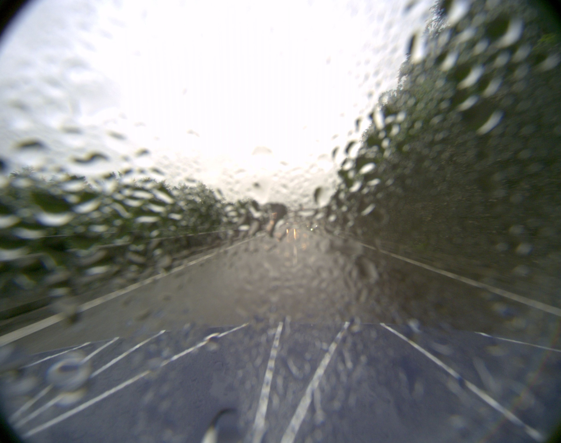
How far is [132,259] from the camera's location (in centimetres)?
666

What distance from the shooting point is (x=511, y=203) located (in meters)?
5.42

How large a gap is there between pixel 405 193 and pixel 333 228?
18601 mm

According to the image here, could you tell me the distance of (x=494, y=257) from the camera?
5485 millimetres

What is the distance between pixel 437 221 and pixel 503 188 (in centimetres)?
247

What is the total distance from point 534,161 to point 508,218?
157 centimetres

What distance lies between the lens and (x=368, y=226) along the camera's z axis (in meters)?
15.7

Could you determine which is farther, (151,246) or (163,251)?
(163,251)

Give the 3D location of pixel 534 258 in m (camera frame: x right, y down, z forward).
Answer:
(5.98, 0.81, 4.65)

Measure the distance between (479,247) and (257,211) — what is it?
61984 mm

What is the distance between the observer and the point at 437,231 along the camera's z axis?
312 inches

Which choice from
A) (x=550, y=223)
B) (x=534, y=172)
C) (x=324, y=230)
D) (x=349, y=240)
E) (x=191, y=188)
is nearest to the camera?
(x=550, y=223)

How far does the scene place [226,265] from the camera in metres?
7.58

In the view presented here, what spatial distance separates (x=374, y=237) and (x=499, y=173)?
7.88m

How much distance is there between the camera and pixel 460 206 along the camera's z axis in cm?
717

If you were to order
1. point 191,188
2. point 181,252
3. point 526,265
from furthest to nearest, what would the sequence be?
point 191,188, point 181,252, point 526,265

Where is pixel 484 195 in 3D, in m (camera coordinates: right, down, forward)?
(6.50, -0.91, 6.30)

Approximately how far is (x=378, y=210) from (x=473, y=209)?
7.74 meters

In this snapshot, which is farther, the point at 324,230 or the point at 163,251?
the point at 324,230

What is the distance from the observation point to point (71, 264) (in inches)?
191

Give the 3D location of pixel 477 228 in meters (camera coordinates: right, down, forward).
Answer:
(6.21, 0.15, 6.26)

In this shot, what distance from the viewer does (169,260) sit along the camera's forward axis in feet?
25.7
